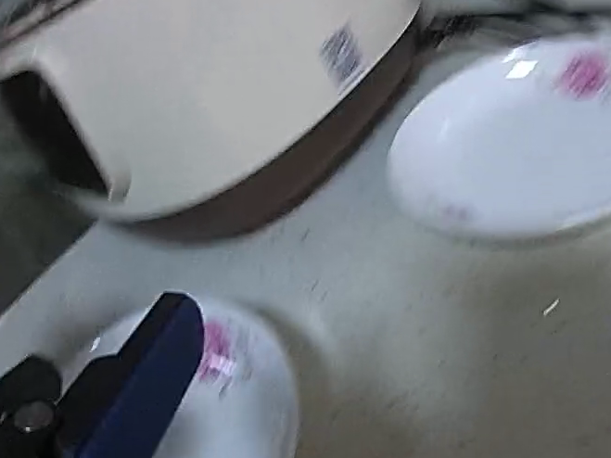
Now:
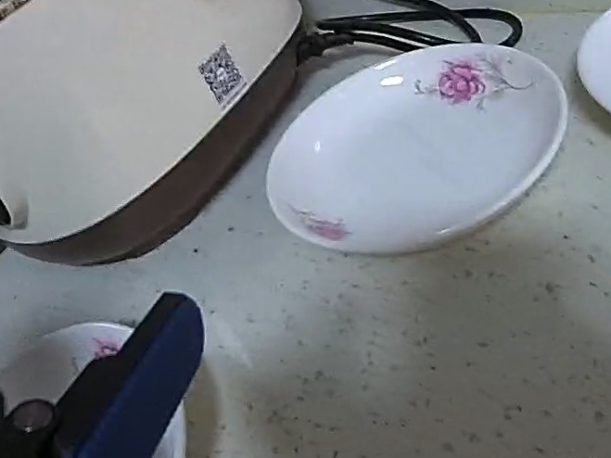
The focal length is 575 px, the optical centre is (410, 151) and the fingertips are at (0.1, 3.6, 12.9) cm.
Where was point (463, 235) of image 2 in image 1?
[592, 225]
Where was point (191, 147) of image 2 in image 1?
[308, 128]
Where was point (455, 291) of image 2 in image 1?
[581, 282]
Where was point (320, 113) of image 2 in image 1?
[443, 100]
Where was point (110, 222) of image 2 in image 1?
[216, 202]
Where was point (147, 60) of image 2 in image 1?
[266, 36]
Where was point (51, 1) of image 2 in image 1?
out of view
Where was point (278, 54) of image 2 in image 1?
[398, 40]
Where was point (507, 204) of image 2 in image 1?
out of view
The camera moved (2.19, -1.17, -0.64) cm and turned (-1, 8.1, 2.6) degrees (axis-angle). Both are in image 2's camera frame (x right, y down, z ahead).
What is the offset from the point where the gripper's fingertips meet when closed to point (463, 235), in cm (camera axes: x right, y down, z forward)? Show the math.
Same point in image 1: (592, 225)
Lens distortion: too large to triangulate
Depth ≈ 23.7 cm
Right of the camera = (x − centre x) × depth ÷ focal length = (463 − 410) × 23.7 ÷ 575 = 2.2 cm
Down from the camera = (y − centre y) × depth ÷ focal length = (235 − 151) × 23.7 ÷ 575 = 3.5 cm
Offset = (right, down, depth) − fingertips = (2.2, 3.5, 23.7) − (0.1, 3.6, 12.9) = (2.1, -0.1, 10.8) cm
If I closed now, would that point be between the fingertips? no
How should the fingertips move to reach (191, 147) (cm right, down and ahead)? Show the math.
Same point in image 1: (308, 128)
Lens distortion: too large to triangulate
Depth ≈ 29.0 cm
Right of the camera ≈ -11.6 cm
Down from the camera ≈ -0.2 cm
Offset = (right, down, depth) − fingertips = (-11.6, -0.2, 29.0) − (0.1, 3.6, 12.9) = (-11.7, -3.8, 16.1) cm
If I closed now, would that point be between the fingertips? no
